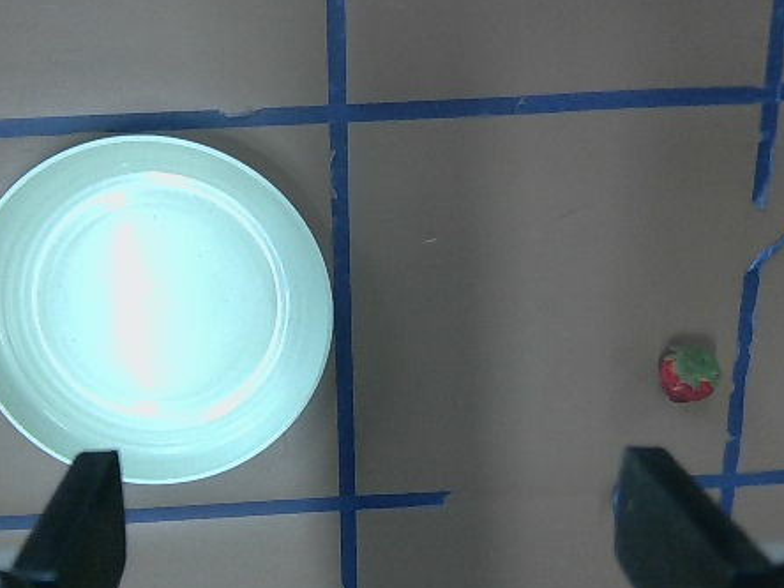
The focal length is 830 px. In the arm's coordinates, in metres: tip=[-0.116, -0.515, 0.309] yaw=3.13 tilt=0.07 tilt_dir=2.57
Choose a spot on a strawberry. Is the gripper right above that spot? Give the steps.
Strawberry: pixel (689, 369)
Spot straight below the gripper: (311, 208)
Offset right in the image ≈ 0.215 m
Offset up in the image ≈ -0.096 m
Image right, in the arm's axes = (cos(yaw), sin(yaw)) = (cos(3.13), sin(3.13)) = (-1.000, 0.012)
Image up, in the arm's axes = (-sin(yaw), cos(yaw)) = (-0.012, -1.000)
Move = offset right * image right + offset up * image up = 0.215 * (-1.000, 0.012) + (-0.096) * (-0.012, -1.000) = (-0.214, 0.099) m
Target = tip + move = (-0.116, -0.515) + (-0.214, 0.099) = (-0.330, -0.416) m
Distance to move = sqrt((-0.214)^2 + 0.099^2) = 0.236 m
Lined up (within 0.02 m)? 0.236 >= 0.02, so no
